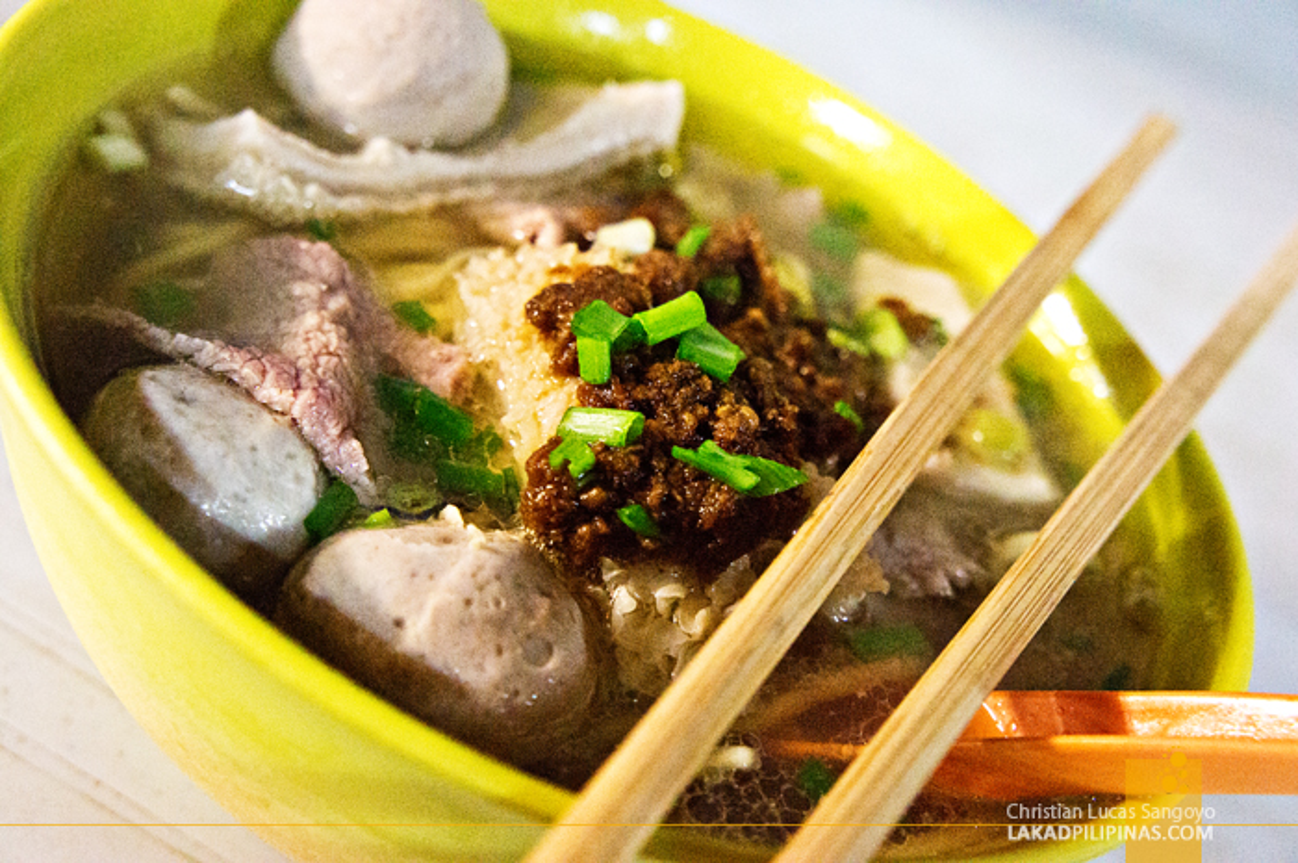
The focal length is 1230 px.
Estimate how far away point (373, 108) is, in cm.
19.3
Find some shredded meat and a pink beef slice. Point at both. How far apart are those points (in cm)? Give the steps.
Shredded meat: pixel (692, 412), depth ≈ 14.9 cm
Pink beef slice: pixel (303, 344), depth ≈ 15.5 cm
Gap across the image ≈ 5.0 cm
Depth gap = 15.5 - 14.9 = 0.6 cm
Distance = sqrt(gap across the image^2 + depth gap^2) = sqrt(5.0^2 + 0.6^2) = 5.0 cm
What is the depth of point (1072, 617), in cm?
17.4
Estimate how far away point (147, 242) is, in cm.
16.9
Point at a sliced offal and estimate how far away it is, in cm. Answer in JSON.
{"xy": [418, 175], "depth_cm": 19.4}
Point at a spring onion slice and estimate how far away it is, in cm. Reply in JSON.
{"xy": [742, 470], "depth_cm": 14.4}
